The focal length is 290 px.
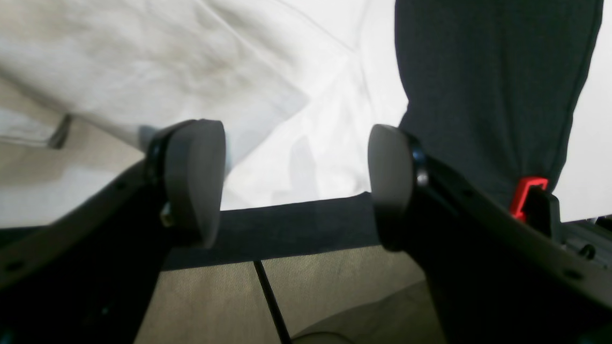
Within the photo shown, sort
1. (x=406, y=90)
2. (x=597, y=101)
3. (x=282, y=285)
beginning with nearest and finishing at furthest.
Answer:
(x=406, y=90) < (x=597, y=101) < (x=282, y=285)

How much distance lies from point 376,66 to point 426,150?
82mm

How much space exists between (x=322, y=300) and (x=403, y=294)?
0.435m

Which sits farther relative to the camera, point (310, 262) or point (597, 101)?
point (310, 262)

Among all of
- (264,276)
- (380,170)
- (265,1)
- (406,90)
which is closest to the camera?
(380,170)

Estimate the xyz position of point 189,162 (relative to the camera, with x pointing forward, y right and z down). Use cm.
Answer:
(7.9, -3.2, -0.3)

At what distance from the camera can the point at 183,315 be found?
3.109 feet

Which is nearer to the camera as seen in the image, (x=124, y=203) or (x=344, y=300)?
(x=124, y=203)

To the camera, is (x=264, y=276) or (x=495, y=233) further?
(x=264, y=276)

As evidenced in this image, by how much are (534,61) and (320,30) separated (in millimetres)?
197

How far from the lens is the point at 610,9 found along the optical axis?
260mm

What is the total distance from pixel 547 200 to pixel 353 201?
8.30 inches

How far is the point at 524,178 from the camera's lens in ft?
0.961

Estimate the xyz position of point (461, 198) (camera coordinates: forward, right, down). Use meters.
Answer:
(0.073, 0.038, 0.006)

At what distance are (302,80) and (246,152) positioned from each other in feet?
0.175

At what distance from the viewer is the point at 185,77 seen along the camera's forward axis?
0.464 feet

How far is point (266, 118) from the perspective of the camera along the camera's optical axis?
170mm

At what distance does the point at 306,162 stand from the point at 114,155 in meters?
0.110

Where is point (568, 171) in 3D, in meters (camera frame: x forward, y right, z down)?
(0.323, 0.280, 0.000)

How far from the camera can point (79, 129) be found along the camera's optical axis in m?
0.138

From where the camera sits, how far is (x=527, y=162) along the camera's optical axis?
0.286 m

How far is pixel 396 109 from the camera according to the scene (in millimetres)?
207

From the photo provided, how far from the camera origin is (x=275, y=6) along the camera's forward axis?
15.1 cm
